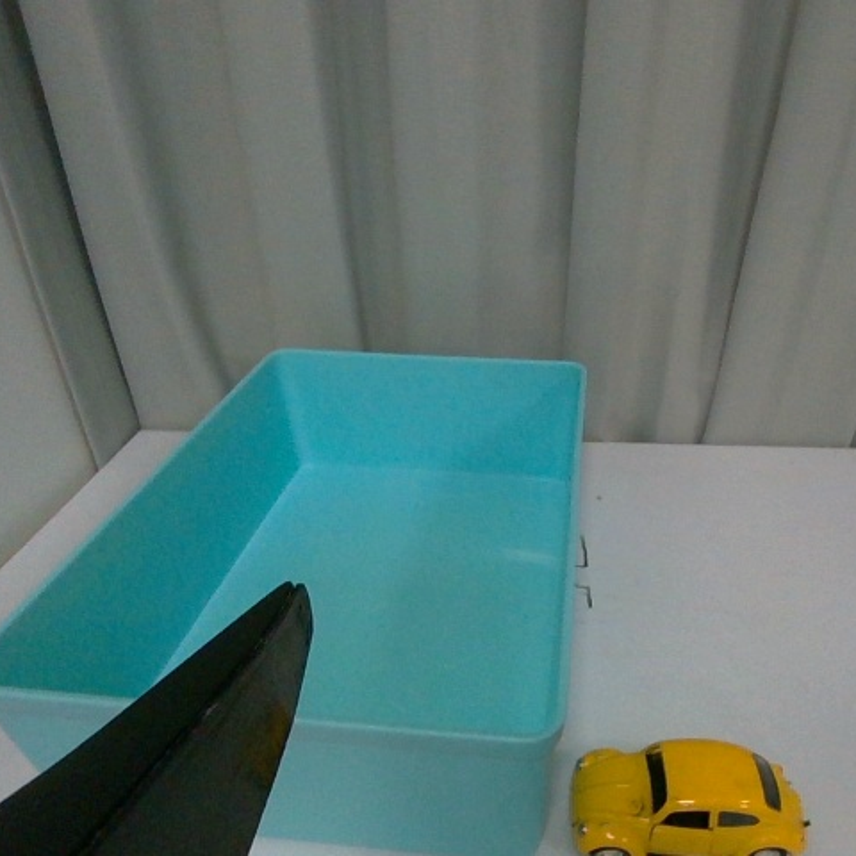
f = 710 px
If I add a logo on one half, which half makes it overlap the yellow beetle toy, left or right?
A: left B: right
B
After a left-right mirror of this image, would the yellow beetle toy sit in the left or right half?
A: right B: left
B
